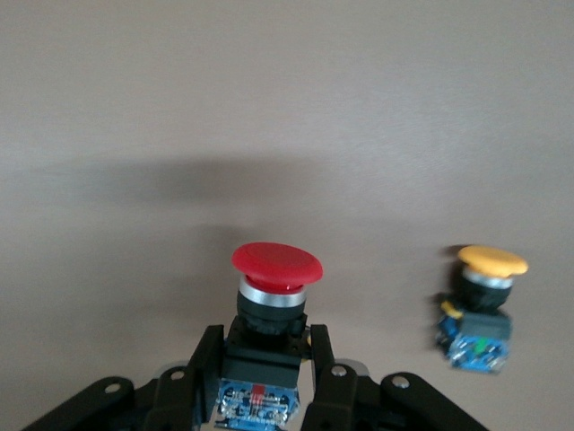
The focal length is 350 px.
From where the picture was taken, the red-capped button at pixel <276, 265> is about 5.7 inches away.
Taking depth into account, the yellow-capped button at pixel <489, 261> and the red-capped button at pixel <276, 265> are 5.8 inches apart.
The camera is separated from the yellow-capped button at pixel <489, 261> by 8.4 inches.
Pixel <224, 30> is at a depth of 8.7 inches.
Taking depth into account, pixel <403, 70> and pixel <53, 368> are 13.0 inches apart.
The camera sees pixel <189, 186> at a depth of 9.4 inches.
